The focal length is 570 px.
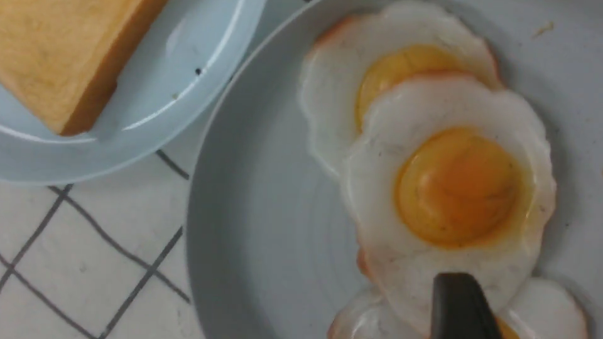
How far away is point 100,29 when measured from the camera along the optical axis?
20.4 cm

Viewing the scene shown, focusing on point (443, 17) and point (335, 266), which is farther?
point (335, 266)

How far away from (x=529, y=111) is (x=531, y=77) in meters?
0.015

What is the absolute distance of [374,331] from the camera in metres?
0.205

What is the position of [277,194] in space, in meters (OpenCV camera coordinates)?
(-0.009, 0.009, 0.212)

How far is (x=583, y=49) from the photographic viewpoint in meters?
0.187

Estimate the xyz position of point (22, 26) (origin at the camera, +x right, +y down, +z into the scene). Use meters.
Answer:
(-0.100, -0.051, 0.210)

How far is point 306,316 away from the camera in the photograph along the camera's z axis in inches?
8.50

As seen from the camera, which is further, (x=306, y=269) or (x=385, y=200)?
(x=306, y=269)

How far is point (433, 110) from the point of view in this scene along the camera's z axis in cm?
18.2

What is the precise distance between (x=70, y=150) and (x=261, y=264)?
0.281 ft

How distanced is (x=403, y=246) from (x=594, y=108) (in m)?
0.079

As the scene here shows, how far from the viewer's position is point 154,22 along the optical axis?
0.216m

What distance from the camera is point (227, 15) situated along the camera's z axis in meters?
0.210

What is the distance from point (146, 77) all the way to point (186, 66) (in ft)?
0.053

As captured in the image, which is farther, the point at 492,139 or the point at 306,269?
the point at 306,269

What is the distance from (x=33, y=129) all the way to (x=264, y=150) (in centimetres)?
9.4

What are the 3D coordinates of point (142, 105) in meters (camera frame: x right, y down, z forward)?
(-0.060, -0.024, 0.221)

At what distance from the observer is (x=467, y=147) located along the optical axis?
0.593 ft

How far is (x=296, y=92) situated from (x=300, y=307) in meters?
0.081

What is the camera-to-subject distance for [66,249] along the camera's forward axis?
235 mm
